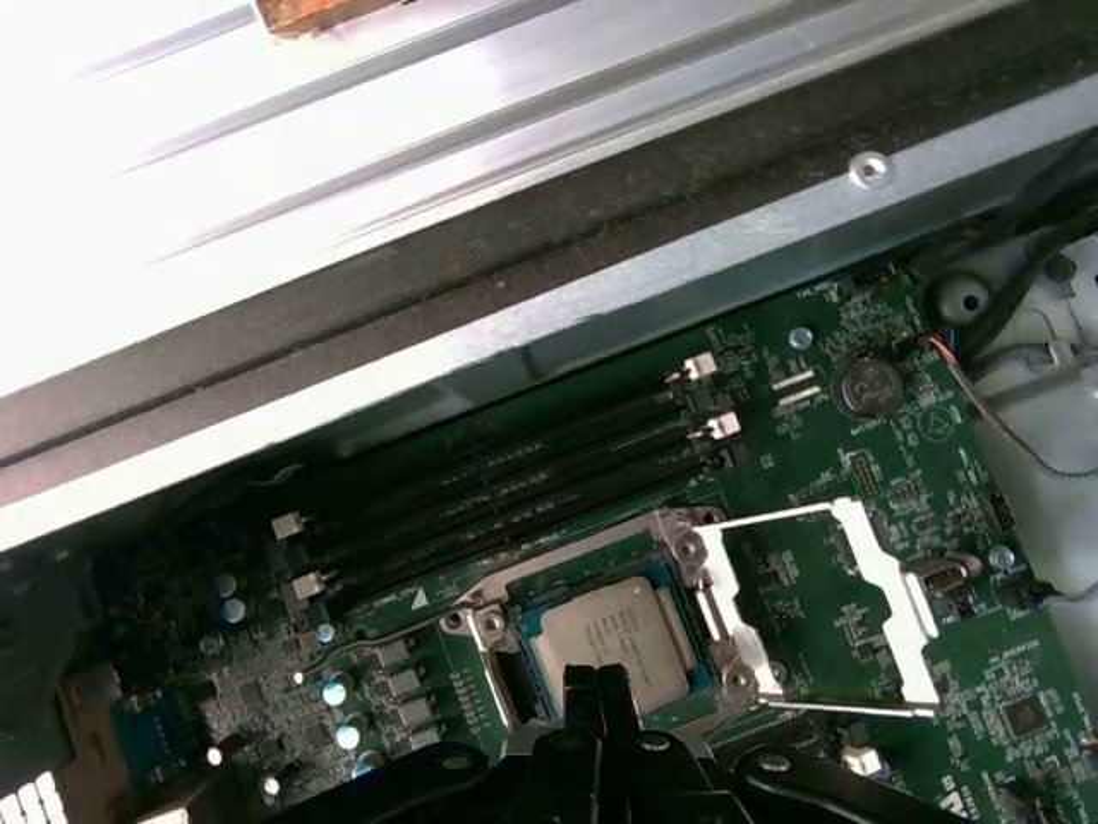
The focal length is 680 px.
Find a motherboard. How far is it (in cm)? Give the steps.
Pixel: (673, 558)
Edges: (139, 545), (1018, 545)
Size in pixels = 1018 − 139 = 879 px
Real size ≈ 30.5 cm
Distance = focal length × real size / size in pixels = 680 × 30.5 / 879 = 23.6 cm
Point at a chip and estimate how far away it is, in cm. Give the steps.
Pixel: (611, 625)
Edges: (547, 678), (671, 633)
Size in pixels = √((671 − 547)² + (678 − 633)²) = 132 px
Real size ≈ 4.3 cm
Distance = focal length × real size / size in pixels = 680 × 4.3 / 132 = 22.2 cm
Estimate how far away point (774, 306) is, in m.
0.236
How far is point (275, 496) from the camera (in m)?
0.235
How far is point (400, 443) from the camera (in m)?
0.235
